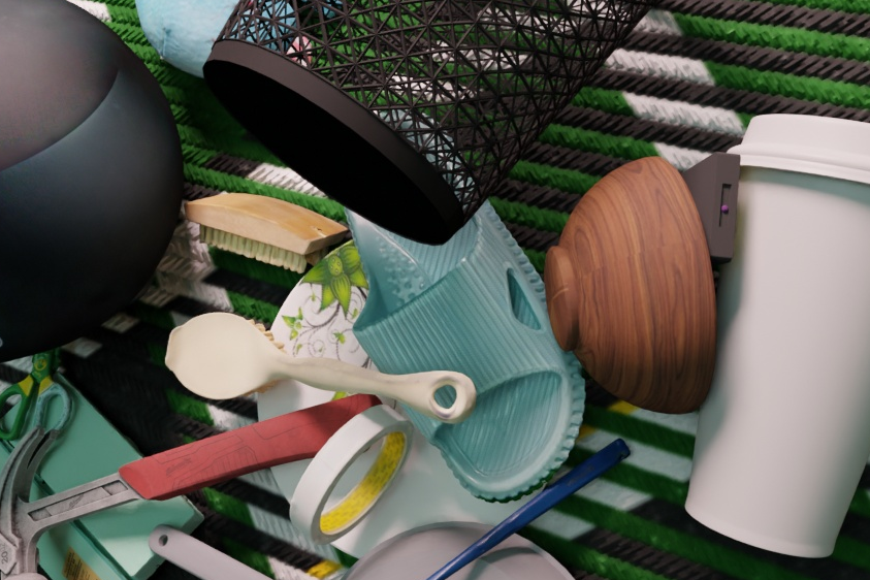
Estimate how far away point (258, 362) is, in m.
0.555
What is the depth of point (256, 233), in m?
0.684
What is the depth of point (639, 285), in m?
0.506
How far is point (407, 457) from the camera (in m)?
0.635
